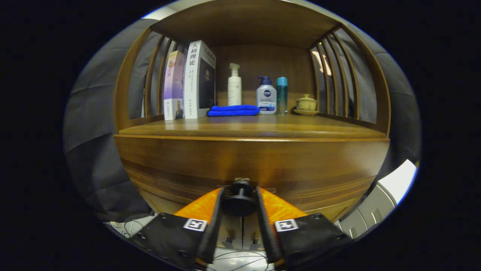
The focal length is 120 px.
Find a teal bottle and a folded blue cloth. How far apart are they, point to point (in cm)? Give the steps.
Teal bottle: pixel (281, 94), depth: about 34.9 cm
Folded blue cloth: pixel (233, 108), depth: about 31.3 cm
Offset in the image plane: about 16.3 cm
Depth offset = 34.9 - 31.3 = 3.6 cm
Straight-line distance = sqrt(offset in the image plane^2 + depth offset^2) = sqrt(16.3^2 + 3.6^2) = 16.7 cm
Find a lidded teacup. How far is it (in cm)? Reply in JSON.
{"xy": [306, 103], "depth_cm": 34.4}
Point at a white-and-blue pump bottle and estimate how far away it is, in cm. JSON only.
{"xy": [266, 96], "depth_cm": 33.9}
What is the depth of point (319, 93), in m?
0.380
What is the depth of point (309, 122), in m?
0.210
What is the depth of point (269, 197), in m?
0.110
